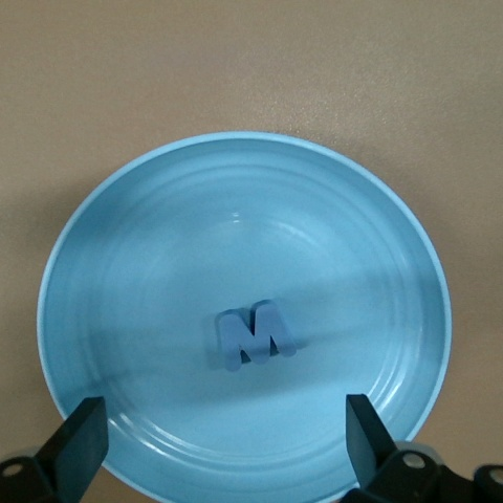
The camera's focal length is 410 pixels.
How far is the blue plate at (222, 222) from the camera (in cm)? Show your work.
Physical span ≈ 19.2 cm
Opposite edges: (38, 317), (450, 317)
Span in the image = 450 − 38 = 412 px
Distance from the camera = focal length × physical span ÷ span in the image = 410 × 19.2 ÷ 412 = 19.1 cm
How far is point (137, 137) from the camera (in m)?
0.198
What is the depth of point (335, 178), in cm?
18.4
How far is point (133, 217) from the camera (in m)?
0.195
